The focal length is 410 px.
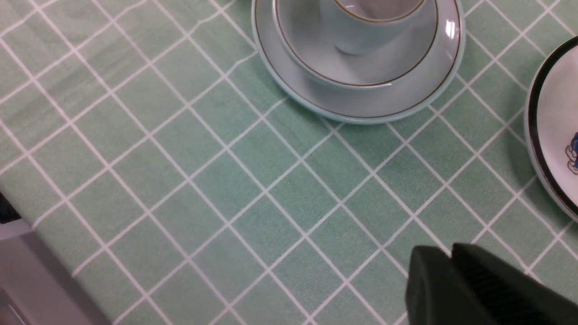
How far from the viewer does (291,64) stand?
13.34 inches

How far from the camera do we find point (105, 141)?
0.326 meters

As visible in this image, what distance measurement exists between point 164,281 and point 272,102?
165 mm

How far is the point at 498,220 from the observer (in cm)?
34.4

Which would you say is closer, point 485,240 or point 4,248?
point 485,240

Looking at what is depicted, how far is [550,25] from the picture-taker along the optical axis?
0.387 m

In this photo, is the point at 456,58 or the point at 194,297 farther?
the point at 456,58

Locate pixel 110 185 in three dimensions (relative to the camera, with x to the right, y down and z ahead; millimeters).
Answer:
(-145, 12, 319)

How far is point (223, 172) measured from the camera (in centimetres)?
32.9

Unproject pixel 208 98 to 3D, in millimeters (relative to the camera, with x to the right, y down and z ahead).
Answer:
(-74, -59, 340)

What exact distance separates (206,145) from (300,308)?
0.488 feet

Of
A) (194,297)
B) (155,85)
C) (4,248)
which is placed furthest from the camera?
(4,248)

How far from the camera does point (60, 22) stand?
341mm

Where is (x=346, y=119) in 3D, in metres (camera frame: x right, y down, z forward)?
(0.039, -0.041, 0.328)

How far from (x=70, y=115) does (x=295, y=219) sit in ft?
0.647

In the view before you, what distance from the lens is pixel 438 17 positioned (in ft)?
1.046

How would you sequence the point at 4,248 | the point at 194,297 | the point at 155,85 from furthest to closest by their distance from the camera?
the point at 4,248 > the point at 155,85 > the point at 194,297

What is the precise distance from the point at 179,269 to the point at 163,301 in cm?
2.5

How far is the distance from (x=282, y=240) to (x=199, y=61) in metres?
0.165

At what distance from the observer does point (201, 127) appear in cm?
33.5

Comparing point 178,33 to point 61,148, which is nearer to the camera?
point 61,148

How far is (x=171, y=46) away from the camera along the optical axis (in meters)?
0.346

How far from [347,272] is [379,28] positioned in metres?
0.183
